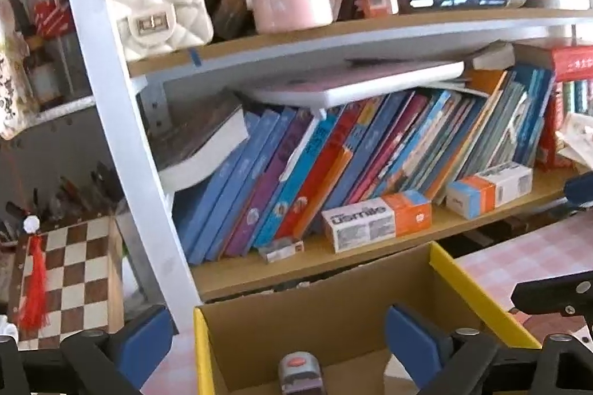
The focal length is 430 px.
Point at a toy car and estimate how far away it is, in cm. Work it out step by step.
Pixel: (301, 383)
Edge pixels: (279, 388), (323, 378)
Apparent span = sqrt((323 - 279)**2 + (388 - 378)**2) = 45 px
True span ~ 4.1 cm
Depth = focal length * true span / apparent span = 430 * 4.1 / 45 = 39.2 cm
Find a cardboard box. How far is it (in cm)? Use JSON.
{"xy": [205, 362], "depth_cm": 31.9}
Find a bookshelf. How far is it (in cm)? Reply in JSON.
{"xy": [337, 259], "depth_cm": 55.4}
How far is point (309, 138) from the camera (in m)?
0.56
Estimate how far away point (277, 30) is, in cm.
42.7
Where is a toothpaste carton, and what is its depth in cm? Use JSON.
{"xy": [376, 220], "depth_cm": 55.9}
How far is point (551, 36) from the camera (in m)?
0.77
